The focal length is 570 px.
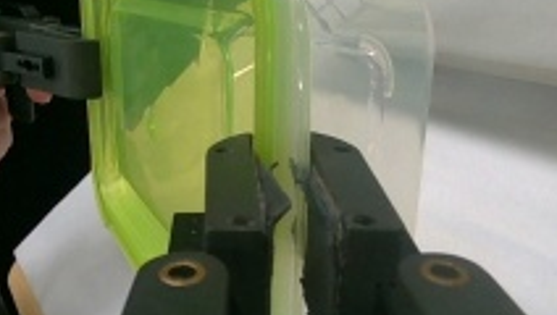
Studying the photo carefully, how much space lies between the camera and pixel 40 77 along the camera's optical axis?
219 mm

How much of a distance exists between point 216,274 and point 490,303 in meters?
0.03

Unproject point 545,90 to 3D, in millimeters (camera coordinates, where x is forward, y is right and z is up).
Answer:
(308, 138, 35)

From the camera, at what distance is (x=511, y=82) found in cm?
32.4

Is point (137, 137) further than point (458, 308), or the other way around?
point (137, 137)

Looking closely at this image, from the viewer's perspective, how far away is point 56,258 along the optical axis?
480 millimetres

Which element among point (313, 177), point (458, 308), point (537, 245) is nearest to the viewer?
point (458, 308)

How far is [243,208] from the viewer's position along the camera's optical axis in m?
0.08

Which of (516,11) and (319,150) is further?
(516,11)

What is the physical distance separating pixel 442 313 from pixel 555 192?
0.768 feet

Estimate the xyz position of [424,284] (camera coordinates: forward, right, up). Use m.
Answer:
(0.067, 0.016, -0.015)

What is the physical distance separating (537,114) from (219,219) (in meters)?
0.27

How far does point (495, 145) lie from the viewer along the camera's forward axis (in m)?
0.30

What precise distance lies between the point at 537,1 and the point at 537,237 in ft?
0.49

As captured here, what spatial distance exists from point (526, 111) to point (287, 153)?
24.3 centimetres

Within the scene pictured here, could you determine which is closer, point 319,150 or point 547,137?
point 319,150

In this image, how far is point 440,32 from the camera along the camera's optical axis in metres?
0.37

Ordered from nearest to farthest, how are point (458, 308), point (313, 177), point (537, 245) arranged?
point (458, 308), point (313, 177), point (537, 245)

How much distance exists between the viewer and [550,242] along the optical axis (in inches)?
10.11

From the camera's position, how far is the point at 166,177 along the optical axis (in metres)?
0.22

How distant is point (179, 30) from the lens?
7.44 inches

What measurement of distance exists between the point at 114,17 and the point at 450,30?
0.23m

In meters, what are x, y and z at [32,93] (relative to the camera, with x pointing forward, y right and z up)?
(0.261, -0.116, 0.030)
